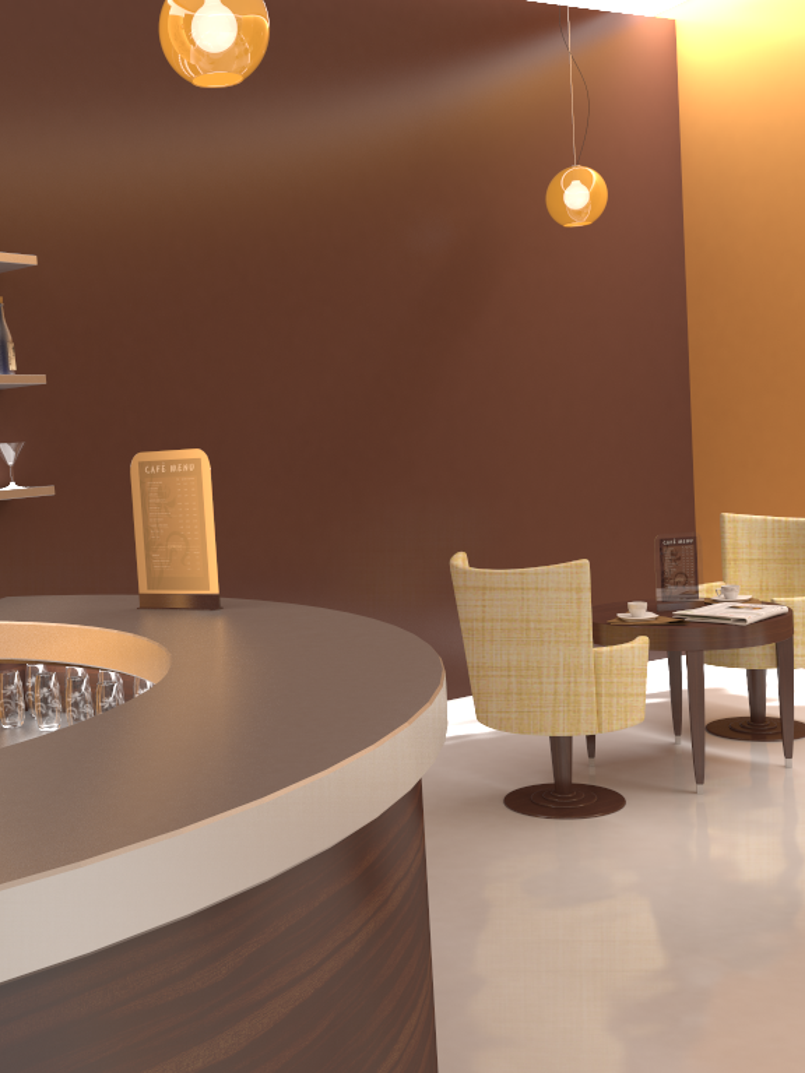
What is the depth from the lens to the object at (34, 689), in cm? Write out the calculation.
Edge pixels: (40, 663), (37, 716)
True span parallel to the image plane ≈ 14.3 cm
Span in pixels = sqrt((40 - 37)^2 + (716 - 663)^2) = 53 px
Focal length ≈ 1240 px
Distance from the camera = focal length * true span / span in pixels = 1240 * 14.3 / 53 = 334.6 cm
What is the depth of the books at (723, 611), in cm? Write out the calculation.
Edge pixels: (674, 611), (780, 614)
True span parallel to the image plane ≈ 43.8 cm
Span in pixels = sqrt((780 - 674)^2 + (614 - 611)^2) = 106 px
Distance from the camera = focal length * true span / span in pixels = 1240 * 43.8 / 106 = 512.4 cm
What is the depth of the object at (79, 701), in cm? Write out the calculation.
Edge pixels: (74, 671), (81, 721)
True span parallel to the image plane ≈ 12.5 cm
Span in pixels = sqrt((81 - 74)^2 + (721 - 671)^2) = 50 px
Distance from the camera = focal length * true span / span in pixels = 1240 * 12.5 / 50 = 310.0 cm
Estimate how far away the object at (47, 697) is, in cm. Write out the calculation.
Edge pixels: (45, 669), (48, 731)
True span parallel to the image plane ≈ 15.9 cm
Span in pixels = sqrt((48 - 45)^2 + (731 - 669)^2) = 62 px
Distance from the camera = focal length * true span / span in pixels = 1240 * 15.9 / 62 = 318.0 cm
